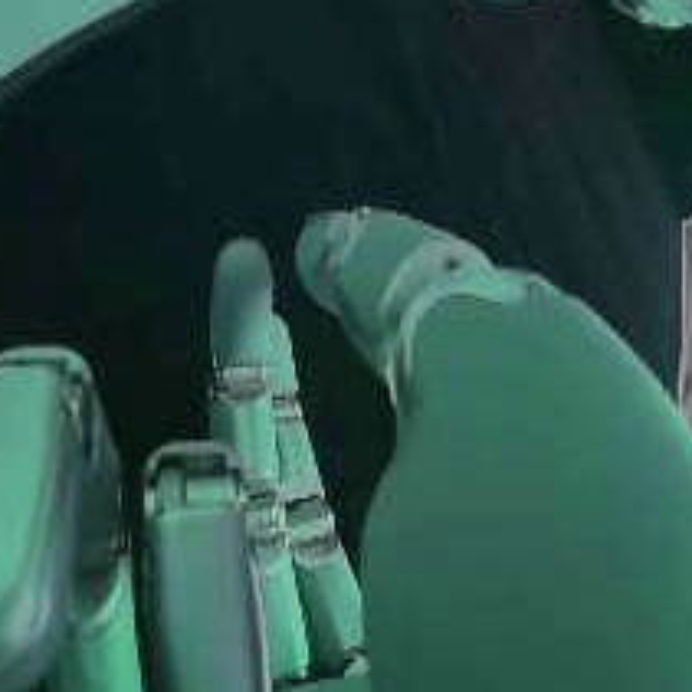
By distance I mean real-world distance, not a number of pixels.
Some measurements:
Straight-line distance, pixel column 8, row 182 to pixel column 195, row 60? Tell me briefly.
=> 131 mm or so.
Straight-line distance, pixel column 100, row 27 to pixel column 24, row 188? Tell me briefly.
=> 82 mm or so.
Straight-line distance, pixel column 24, row 172 to pixel column 162, row 113? Tell me briefly.
=> 86 mm or so.
How far is pixel column 100, row 27 from me, looking through this camera? Tell me briefly.
=> Roughly 204 mm.
Depth check: which is nearer the camera, pixel column 162, row 113 or pixel column 24, row 172? Tell me briefly.
=> Pixel column 24, row 172.
Let me know the depth of pixel column 63, row 126. Tell me briefly.
=> Somewhere near 200 mm.
